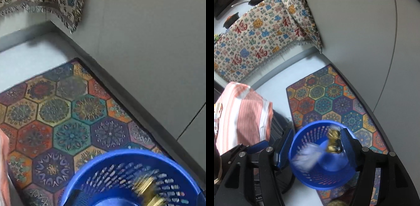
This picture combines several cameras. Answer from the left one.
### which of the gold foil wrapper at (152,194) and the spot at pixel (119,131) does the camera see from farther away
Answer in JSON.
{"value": "spot at pixel (119,131)"}

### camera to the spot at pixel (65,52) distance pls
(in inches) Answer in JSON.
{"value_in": 36.4}

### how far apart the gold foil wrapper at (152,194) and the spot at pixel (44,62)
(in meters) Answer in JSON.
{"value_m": 0.728}

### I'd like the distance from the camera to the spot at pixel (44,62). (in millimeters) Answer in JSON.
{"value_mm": 859}

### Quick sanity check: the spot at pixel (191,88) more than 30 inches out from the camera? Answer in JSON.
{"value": false}

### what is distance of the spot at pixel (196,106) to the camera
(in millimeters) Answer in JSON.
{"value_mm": 431}

